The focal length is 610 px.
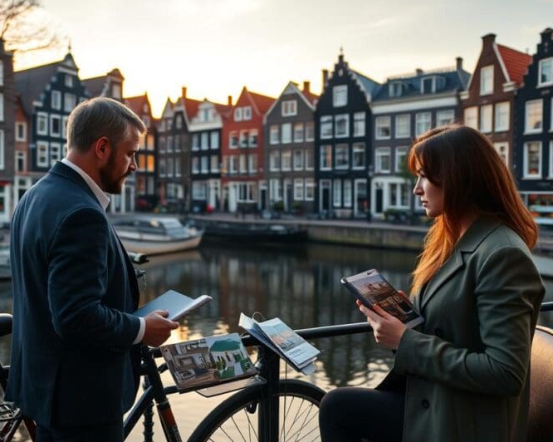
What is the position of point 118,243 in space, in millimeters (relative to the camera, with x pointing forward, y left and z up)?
(1696, 442, -61)

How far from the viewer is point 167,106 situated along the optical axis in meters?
48.7

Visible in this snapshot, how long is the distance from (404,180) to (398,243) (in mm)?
6804

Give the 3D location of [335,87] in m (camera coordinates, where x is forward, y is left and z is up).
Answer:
(37.98, -3.62, 8.25)

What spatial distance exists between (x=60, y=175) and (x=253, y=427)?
4.75 ft

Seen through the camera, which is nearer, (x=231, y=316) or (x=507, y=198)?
(x=507, y=198)

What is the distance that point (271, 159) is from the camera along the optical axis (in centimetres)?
4123

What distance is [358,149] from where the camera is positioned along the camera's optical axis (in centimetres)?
3628

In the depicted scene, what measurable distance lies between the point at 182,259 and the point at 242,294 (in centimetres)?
921

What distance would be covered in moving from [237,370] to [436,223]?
829 millimetres

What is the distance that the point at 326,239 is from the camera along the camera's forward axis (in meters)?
29.8

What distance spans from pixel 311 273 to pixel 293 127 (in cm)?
2099

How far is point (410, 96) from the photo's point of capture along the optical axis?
33.8 meters

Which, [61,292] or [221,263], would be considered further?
[221,263]

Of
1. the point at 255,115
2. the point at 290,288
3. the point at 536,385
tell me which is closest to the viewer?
the point at 536,385

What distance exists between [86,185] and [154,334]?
450 mm

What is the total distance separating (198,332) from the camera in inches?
464

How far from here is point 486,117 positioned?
3088 centimetres

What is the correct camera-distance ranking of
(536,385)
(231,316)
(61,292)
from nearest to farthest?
(61,292) < (536,385) < (231,316)

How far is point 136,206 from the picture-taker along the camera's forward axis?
154 feet

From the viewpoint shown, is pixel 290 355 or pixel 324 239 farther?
pixel 324 239

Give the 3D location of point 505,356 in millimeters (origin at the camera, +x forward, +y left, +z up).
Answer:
(1547, -579, -344)

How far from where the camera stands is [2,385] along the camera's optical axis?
178 centimetres
